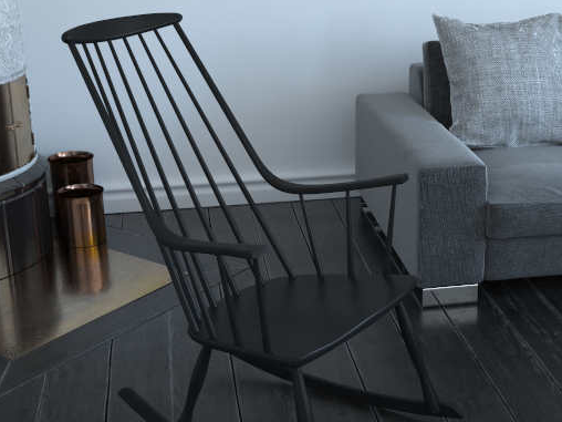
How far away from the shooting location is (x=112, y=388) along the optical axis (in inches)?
108

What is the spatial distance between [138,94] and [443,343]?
5.61 feet

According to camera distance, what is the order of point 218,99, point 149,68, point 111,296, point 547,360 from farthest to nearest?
point 149,68 → point 111,296 → point 547,360 → point 218,99

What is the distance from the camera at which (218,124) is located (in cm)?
402

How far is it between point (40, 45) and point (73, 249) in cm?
80

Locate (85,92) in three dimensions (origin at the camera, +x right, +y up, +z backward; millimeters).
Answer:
(-766, 469, -3914)

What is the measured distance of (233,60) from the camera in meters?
3.94

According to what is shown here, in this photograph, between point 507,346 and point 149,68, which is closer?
point 507,346

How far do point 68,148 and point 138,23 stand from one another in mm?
1570

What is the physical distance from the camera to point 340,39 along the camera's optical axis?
3966mm

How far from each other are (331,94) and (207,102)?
0.51 m

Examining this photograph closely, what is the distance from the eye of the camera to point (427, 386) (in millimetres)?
2462

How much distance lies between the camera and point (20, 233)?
3.50 metres

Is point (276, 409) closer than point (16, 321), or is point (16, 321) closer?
point (276, 409)

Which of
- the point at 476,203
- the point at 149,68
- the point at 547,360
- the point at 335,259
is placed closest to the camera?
the point at 547,360

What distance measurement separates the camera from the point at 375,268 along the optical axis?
136 inches

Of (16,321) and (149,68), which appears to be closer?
(16,321)

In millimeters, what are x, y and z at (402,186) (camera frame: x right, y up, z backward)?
(400, 81, -3197)

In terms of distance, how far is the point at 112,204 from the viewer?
13.3 feet

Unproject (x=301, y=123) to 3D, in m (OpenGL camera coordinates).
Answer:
(0.09, 0.37, -4.06)

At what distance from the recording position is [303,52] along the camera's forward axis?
13.0 ft

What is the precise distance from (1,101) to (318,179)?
1.36m

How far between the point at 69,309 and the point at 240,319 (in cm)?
106
